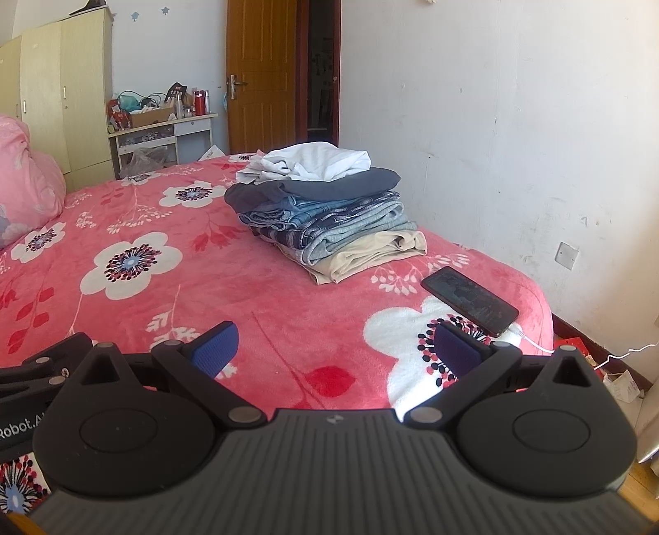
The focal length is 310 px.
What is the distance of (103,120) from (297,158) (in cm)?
197.4

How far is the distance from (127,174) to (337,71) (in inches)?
64.69

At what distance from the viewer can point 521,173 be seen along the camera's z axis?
1.050m

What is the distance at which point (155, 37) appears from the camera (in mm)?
1726

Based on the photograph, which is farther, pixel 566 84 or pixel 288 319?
pixel 566 84

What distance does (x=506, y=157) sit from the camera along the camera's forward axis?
3.568ft

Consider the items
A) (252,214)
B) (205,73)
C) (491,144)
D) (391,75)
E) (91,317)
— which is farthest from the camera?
(205,73)

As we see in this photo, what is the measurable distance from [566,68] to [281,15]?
90.94 inches

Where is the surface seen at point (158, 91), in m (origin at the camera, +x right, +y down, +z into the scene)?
(-1.445, -1.322, 1.964)

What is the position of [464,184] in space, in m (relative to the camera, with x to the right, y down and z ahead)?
(0.596, -0.318, 1.324)

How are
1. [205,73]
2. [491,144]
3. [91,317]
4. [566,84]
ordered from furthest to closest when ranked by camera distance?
[205,73], [491,144], [566,84], [91,317]

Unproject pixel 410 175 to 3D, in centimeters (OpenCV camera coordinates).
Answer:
(40.6, -42.7, 161.5)

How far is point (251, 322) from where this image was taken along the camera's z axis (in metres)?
0.410

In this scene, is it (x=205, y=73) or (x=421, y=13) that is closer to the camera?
(x=421, y=13)

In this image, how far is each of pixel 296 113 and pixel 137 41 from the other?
1652 mm

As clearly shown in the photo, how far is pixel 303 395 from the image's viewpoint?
0.987 ft

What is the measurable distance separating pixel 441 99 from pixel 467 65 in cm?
22.5

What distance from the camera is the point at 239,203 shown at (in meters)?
0.515

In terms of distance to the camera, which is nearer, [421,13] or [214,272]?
[214,272]

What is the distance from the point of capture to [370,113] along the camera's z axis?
176.0cm

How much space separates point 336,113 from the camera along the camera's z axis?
2.069 meters

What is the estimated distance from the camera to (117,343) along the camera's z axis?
0.349 m

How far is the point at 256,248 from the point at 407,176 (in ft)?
4.095
